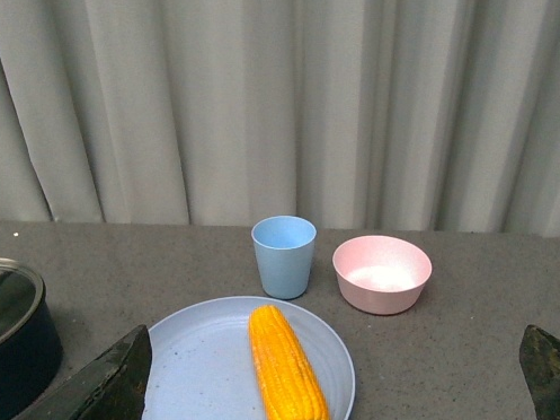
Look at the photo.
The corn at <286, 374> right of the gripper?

No

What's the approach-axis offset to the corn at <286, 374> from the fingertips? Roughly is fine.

20 centimetres

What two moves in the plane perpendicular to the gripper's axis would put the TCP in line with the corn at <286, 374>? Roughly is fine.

1 centimetre left / 23 centimetres down

